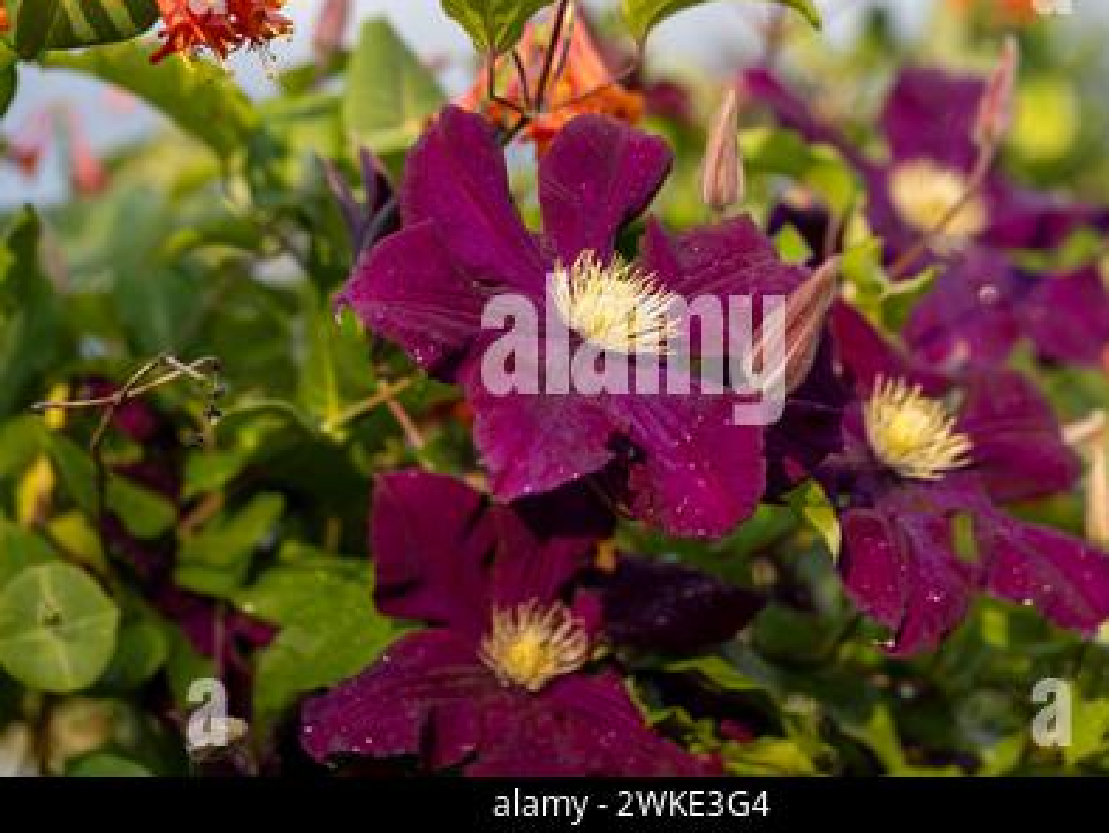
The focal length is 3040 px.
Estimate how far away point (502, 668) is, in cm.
80.4
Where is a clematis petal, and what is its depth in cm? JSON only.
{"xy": [578, 735], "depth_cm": 78.0}
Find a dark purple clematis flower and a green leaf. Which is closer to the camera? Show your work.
Dark purple clematis flower: pixel (586, 299), depth ≈ 77.3 cm
Green leaf: pixel (173, 91), depth ≈ 91.9 cm
Comparison: 77.3 < 91.9
Answer: dark purple clematis flower
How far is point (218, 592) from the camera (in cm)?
86.1
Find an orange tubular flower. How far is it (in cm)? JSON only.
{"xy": [561, 91], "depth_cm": 84.4}
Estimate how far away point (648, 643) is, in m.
0.804
